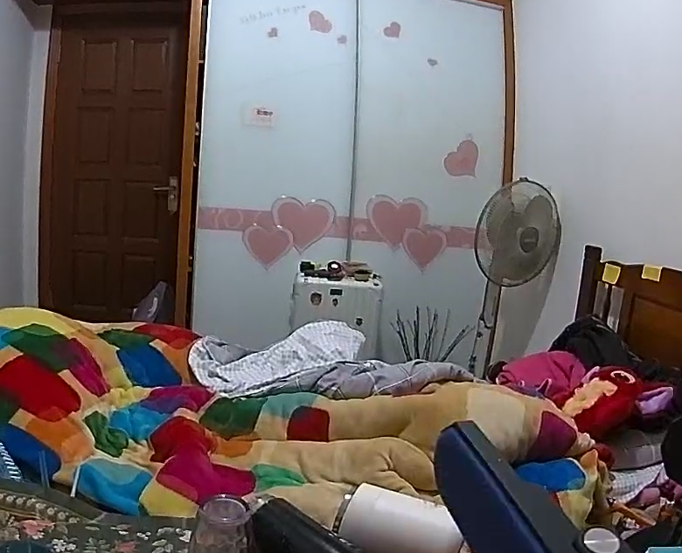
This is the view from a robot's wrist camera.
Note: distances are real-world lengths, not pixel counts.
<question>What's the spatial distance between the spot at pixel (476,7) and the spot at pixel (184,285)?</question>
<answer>197.9 centimetres</answer>
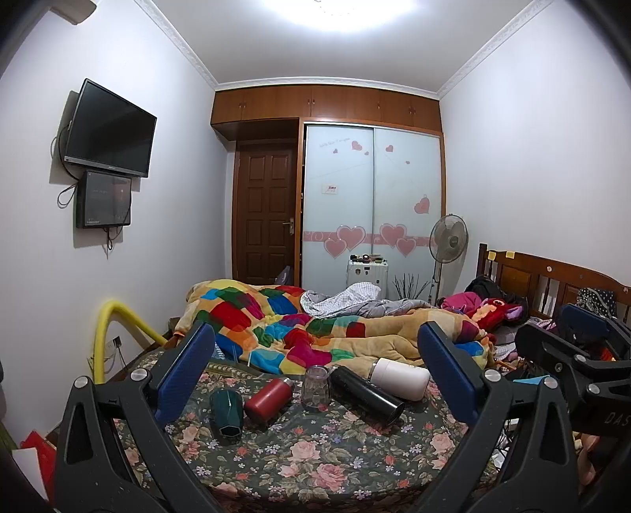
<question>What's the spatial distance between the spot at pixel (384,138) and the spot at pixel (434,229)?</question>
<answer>111.0 centimetres</answer>
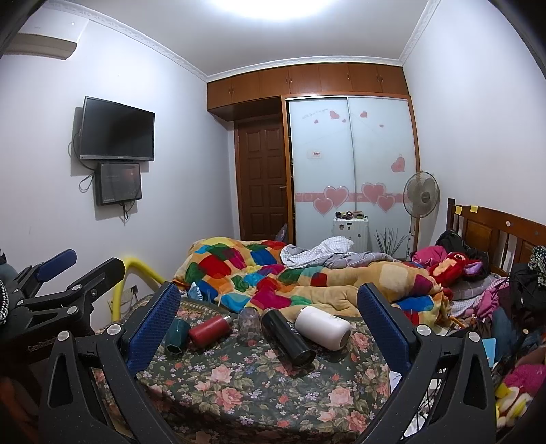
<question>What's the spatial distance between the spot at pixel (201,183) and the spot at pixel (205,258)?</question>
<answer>157.6 centimetres</answer>
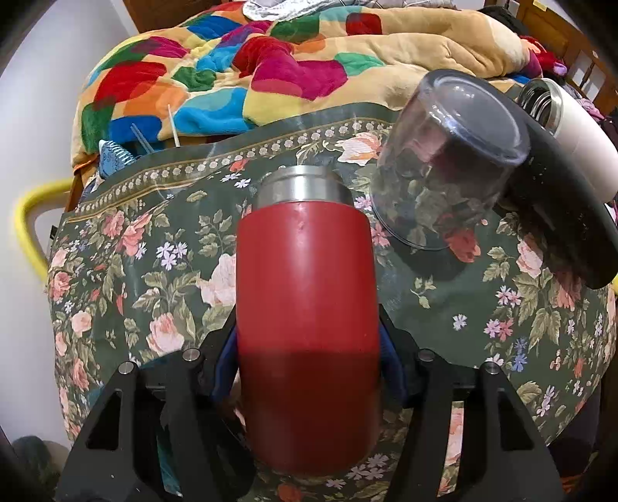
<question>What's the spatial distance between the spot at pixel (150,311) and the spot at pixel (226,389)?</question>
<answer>11.3 centimetres</answer>
